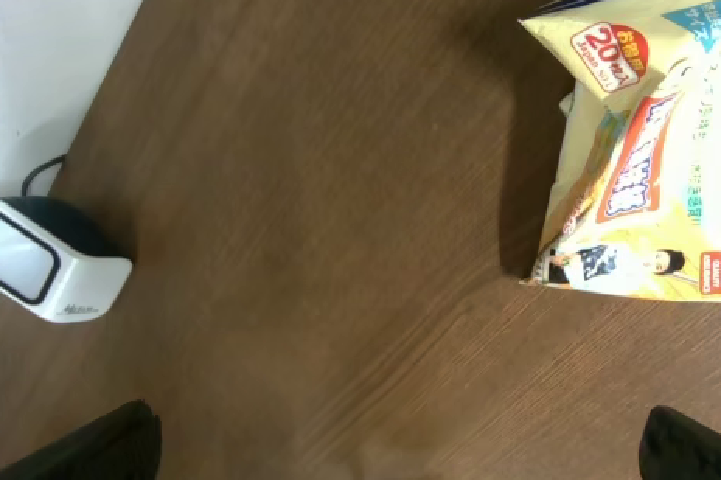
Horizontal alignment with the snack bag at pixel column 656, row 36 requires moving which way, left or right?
Right
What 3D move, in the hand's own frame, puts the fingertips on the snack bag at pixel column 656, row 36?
12.3 cm to the right / 6.3 cm up / 18.9 cm forward
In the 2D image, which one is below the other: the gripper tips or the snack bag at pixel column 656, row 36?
The gripper tips
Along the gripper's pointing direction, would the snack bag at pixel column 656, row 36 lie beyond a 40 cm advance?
No
